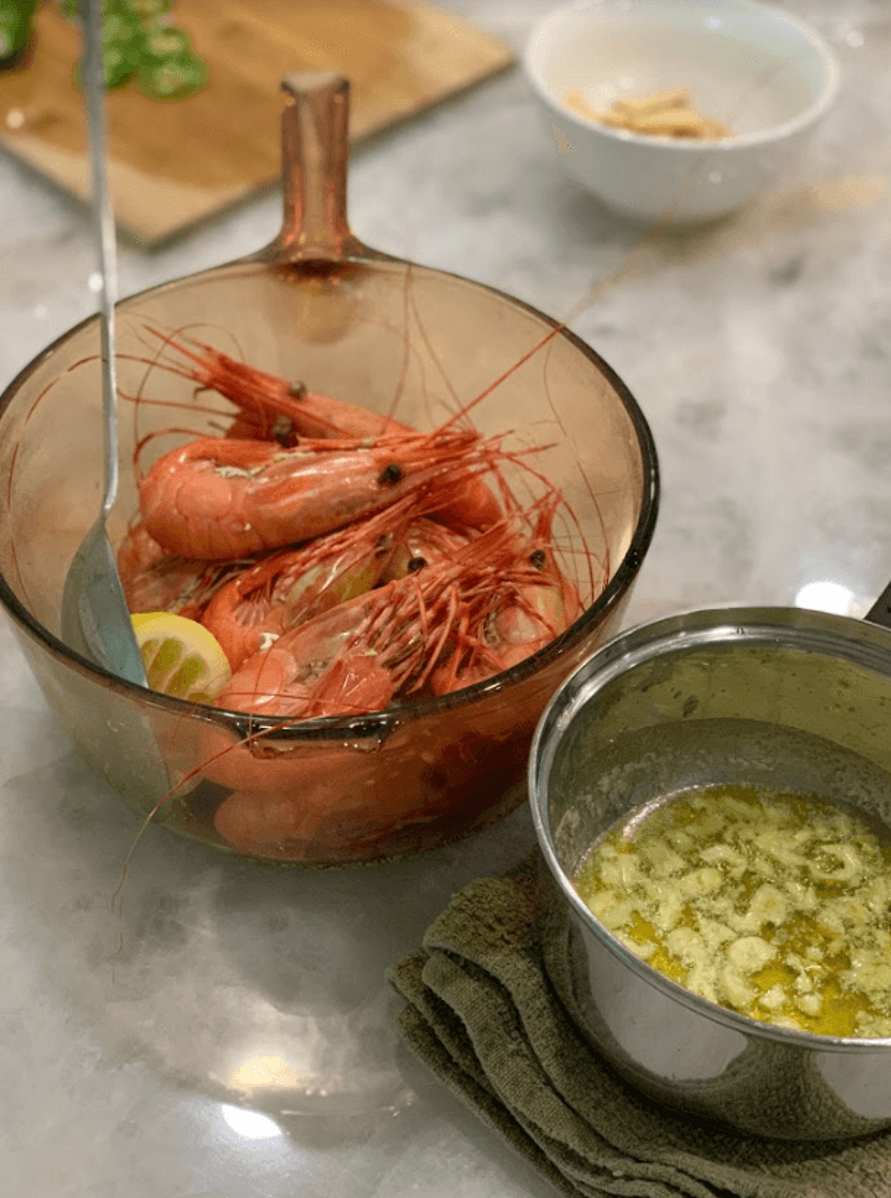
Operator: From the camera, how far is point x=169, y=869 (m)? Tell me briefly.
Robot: It's about 0.665 m away.
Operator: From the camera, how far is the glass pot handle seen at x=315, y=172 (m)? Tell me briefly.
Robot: It's about 0.713 m away.
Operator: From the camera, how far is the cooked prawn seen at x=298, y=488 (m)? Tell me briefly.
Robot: It's about 0.689 m away.
